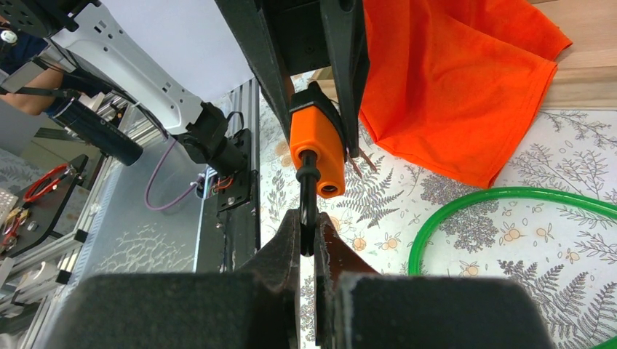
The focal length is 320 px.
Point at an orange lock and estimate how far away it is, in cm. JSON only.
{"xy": [316, 137], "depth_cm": 14.3}
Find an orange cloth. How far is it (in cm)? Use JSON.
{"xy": [463, 52], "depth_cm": 45.0}
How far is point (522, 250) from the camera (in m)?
0.324
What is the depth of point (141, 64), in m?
0.442
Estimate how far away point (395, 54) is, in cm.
40.3
